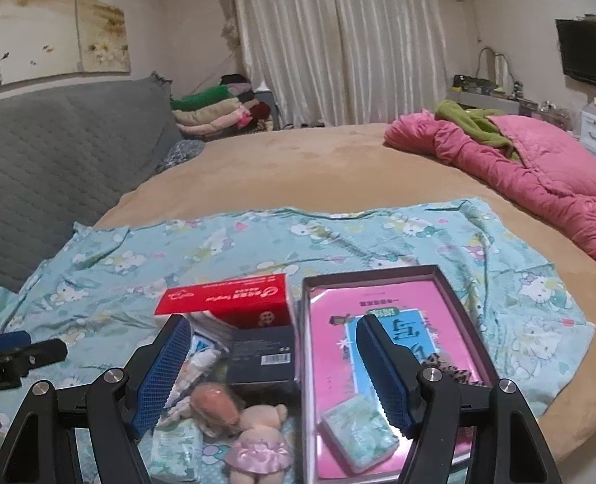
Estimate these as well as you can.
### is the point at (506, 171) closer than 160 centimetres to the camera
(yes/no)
Yes.

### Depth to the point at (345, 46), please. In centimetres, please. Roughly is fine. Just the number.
229

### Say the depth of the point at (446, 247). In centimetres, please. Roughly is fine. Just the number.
50

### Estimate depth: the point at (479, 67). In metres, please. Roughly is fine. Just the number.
2.33

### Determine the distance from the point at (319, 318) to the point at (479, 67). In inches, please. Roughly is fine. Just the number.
145

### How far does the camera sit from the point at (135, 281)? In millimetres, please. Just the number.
512

